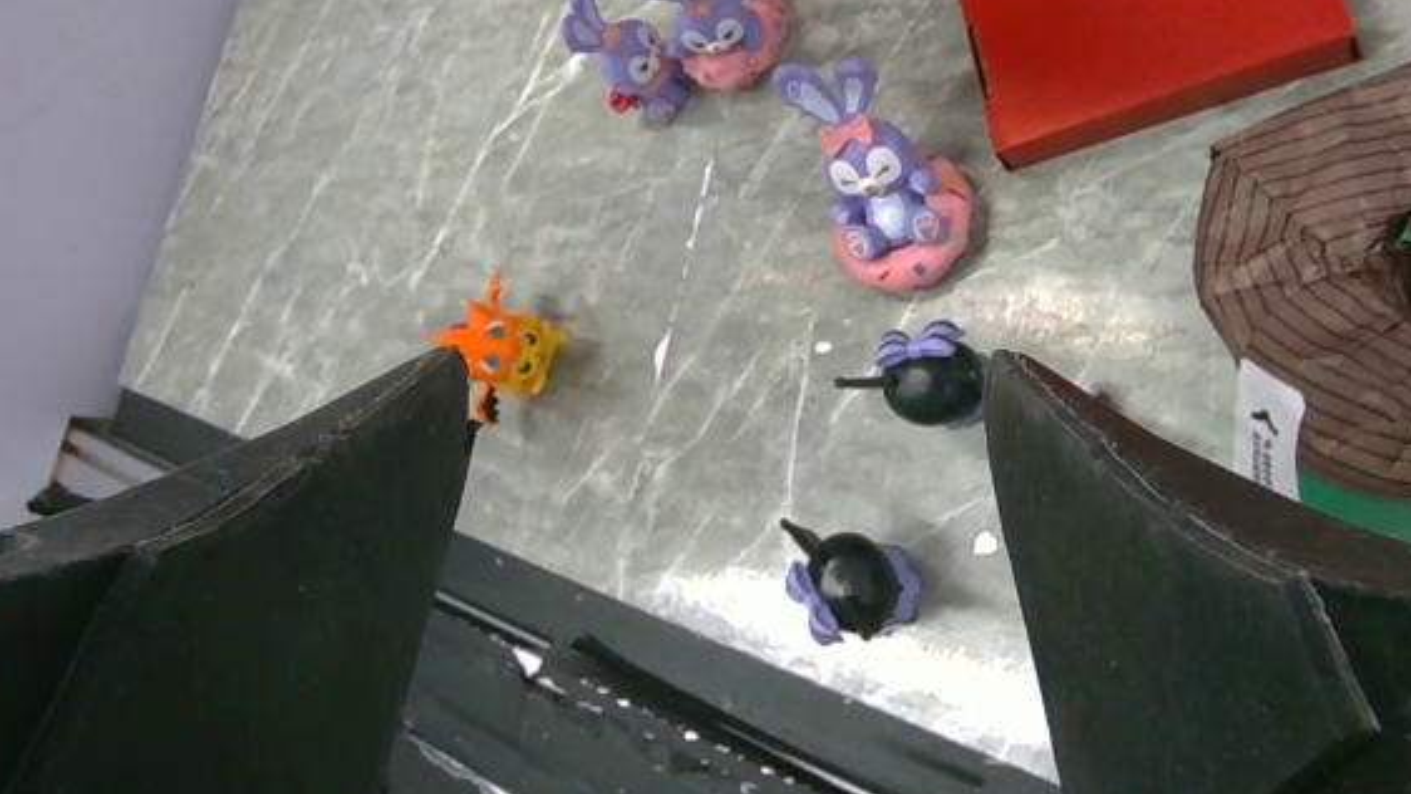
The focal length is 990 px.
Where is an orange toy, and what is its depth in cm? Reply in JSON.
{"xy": [508, 348], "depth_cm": 46.1}
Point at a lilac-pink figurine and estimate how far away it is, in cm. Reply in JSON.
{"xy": [731, 26], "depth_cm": 44.8}
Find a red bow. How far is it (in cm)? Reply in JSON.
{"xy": [837, 134], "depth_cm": 38.8}
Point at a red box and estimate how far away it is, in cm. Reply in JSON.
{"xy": [1183, 1], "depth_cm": 35.9}
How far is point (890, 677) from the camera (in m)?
0.382
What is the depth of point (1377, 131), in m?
0.240
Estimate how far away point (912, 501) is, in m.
0.394
